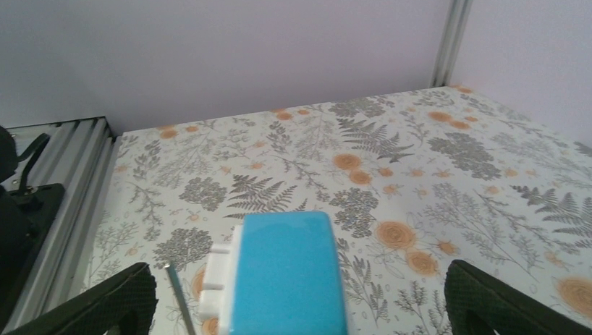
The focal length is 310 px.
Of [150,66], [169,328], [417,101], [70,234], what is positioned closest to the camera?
[169,328]

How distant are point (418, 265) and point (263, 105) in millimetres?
452

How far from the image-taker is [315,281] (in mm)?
70

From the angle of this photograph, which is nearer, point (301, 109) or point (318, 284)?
point (318, 284)

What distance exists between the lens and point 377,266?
0.306 metres

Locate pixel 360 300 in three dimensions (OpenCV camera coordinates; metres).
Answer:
(0.058, 0.120, 0.277)

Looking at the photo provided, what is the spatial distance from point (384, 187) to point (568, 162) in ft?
0.943

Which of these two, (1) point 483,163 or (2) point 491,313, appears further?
(1) point 483,163

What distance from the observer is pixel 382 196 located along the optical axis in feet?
1.287

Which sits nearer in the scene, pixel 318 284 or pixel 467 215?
pixel 318 284

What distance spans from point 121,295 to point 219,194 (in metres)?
0.323

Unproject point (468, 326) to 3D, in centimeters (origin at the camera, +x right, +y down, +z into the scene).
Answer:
(4.6, 4.3, 8.2)

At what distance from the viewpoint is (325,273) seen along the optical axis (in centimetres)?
7.1

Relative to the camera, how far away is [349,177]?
0.425 meters

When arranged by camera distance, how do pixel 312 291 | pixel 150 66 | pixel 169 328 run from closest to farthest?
1. pixel 312 291
2. pixel 169 328
3. pixel 150 66

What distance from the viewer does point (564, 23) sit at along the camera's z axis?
0.484 meters

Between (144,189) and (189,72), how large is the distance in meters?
0.261

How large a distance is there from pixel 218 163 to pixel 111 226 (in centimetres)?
16.0

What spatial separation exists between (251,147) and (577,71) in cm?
52.1

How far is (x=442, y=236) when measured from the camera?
33.6 cm

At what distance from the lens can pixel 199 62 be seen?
1.856 ft

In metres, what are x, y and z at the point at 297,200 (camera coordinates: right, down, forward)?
(0.002, 0.041, 0.387)

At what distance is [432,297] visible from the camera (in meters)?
0.278
